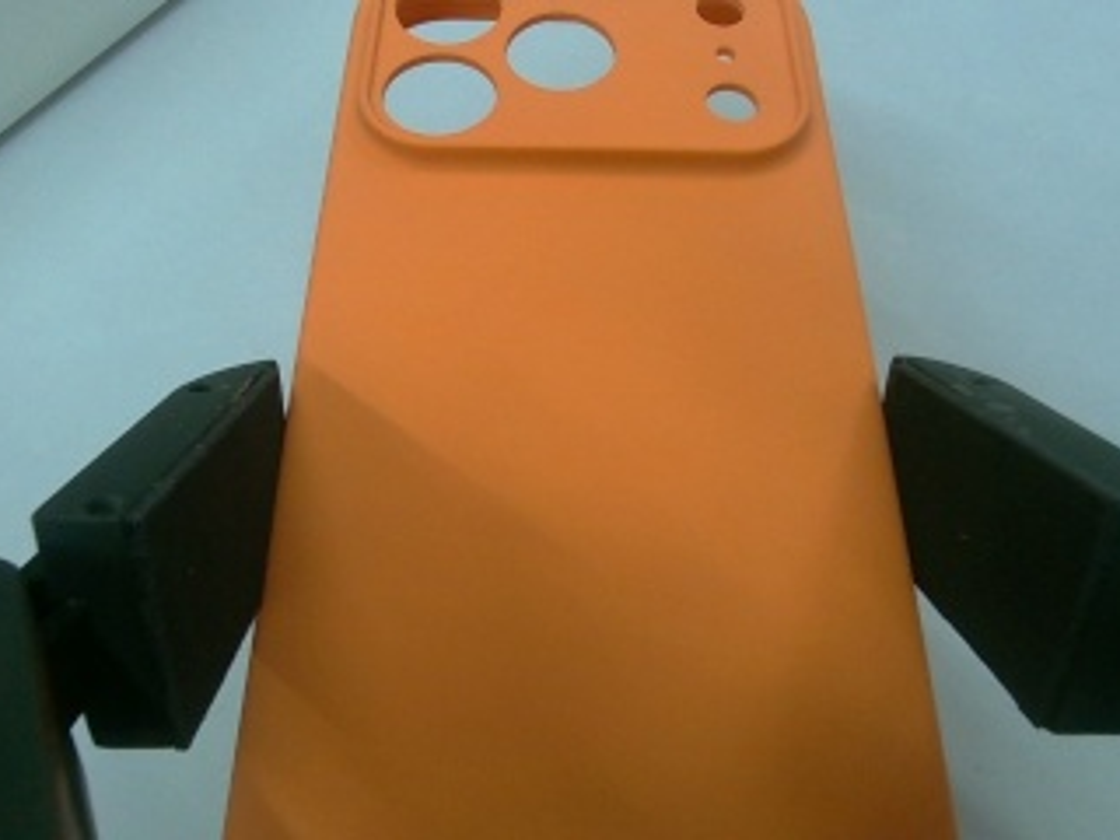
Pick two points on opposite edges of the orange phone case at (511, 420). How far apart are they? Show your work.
Actual span ≈ 6.6 cm
Edges: (292, 420), (880, 420)
Span in pixels = 880 - 292 = 588 px
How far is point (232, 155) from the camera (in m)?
0.224
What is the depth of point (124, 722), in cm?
6.5
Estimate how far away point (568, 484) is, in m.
0.081
